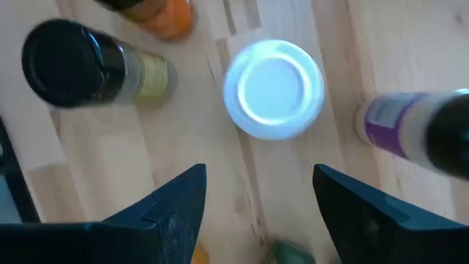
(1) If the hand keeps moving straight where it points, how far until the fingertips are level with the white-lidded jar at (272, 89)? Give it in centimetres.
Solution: approx. 1.1 centimetres
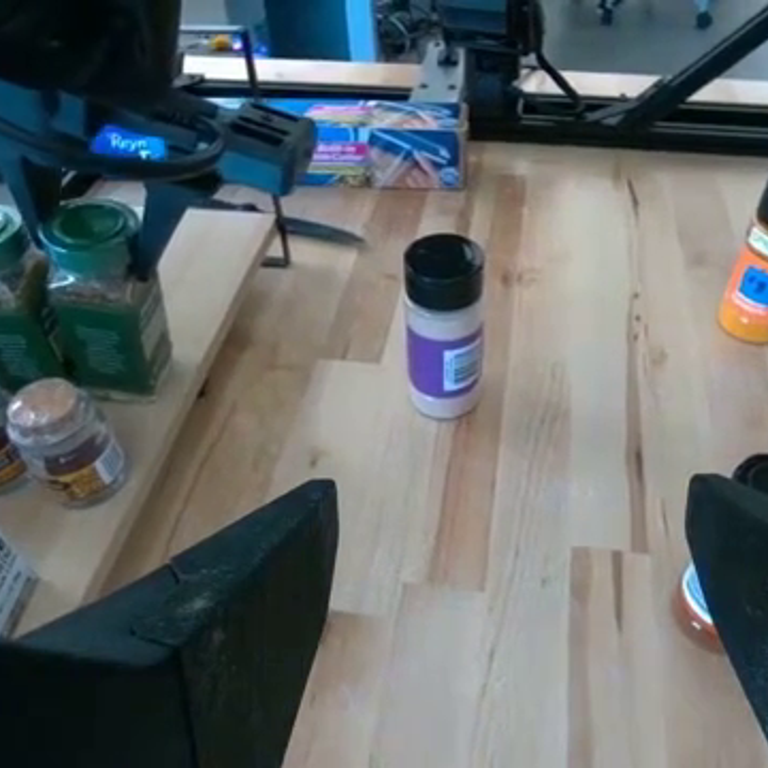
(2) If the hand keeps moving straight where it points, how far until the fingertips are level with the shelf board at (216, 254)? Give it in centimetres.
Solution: approx. 40.2 centimetres
